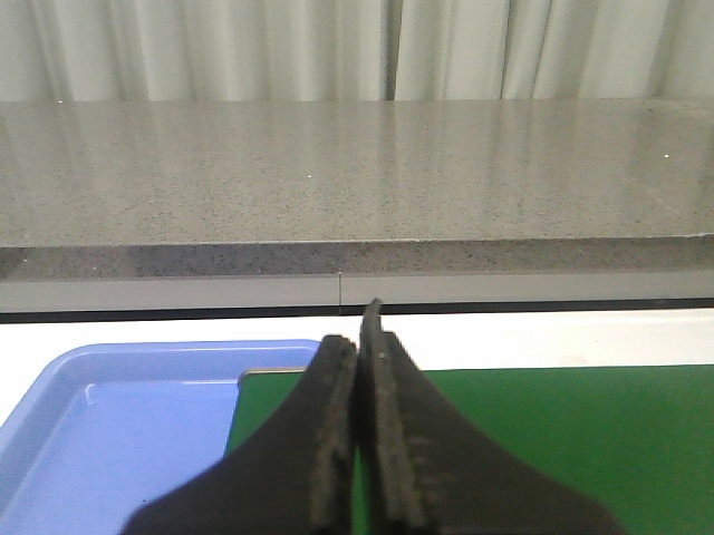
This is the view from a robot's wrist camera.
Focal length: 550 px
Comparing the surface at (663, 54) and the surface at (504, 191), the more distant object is the surface at (663, 54).
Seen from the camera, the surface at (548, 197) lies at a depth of 0.66 meters.
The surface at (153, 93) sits 1.11 meters from the camera.
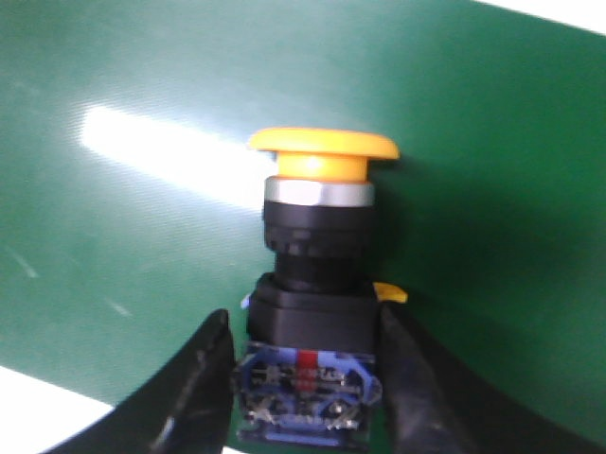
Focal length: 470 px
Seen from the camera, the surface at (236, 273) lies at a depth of 0.14 meters.
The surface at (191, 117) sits 0.14 meters from the camera.
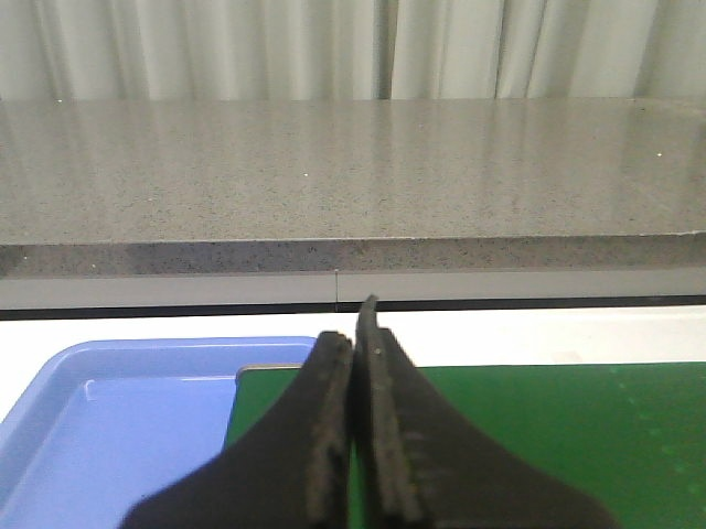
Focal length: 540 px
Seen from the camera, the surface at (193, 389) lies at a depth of 0.50 meters.
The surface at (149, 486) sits 0.41 meters from the camera.
